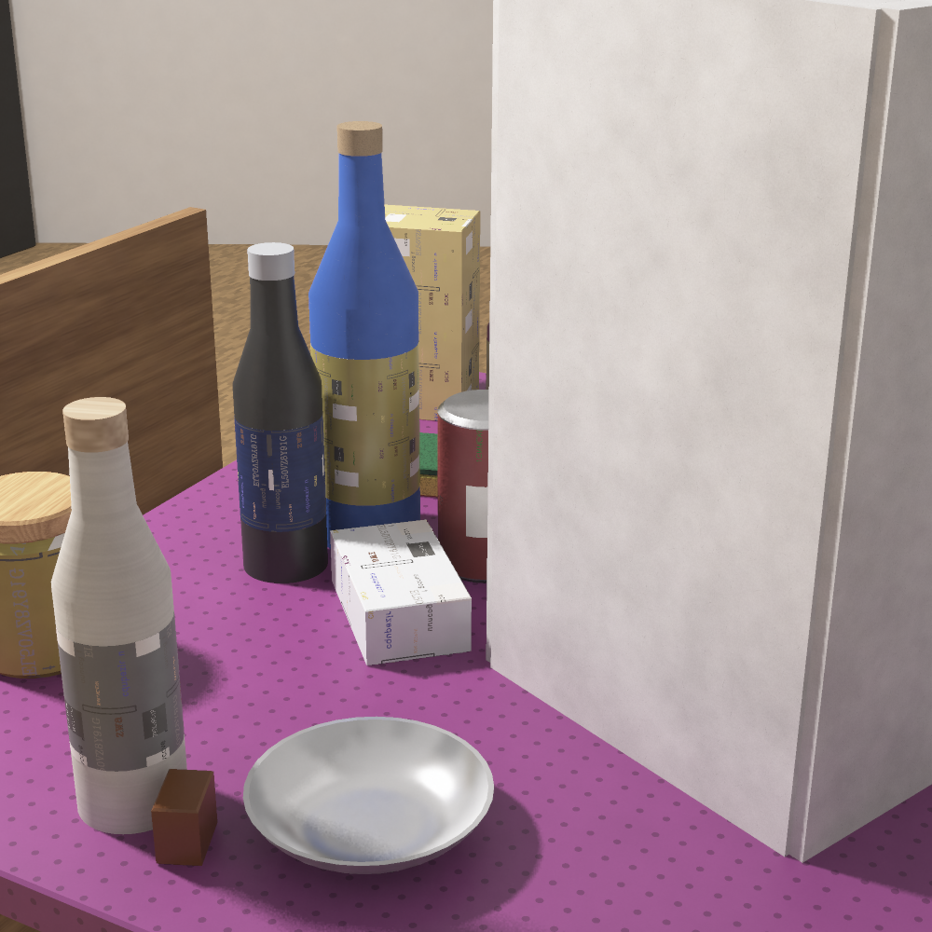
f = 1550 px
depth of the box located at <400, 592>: 38.7in
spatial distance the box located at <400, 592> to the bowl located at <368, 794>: 6.6in
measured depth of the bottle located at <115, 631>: 30.4in
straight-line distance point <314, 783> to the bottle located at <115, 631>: 6.0in
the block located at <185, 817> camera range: 30.9in
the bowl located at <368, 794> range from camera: 33.4in
